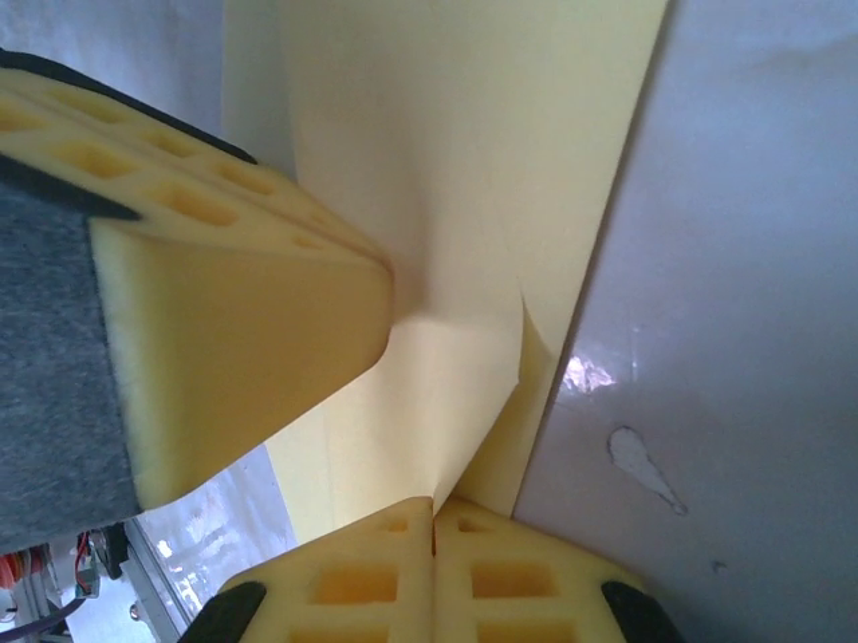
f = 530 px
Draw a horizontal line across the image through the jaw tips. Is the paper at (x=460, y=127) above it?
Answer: yes
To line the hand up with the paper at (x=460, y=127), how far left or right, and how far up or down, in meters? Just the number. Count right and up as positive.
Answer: [0.004, 0.065]
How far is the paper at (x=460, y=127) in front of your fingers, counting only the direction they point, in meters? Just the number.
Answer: 0.010
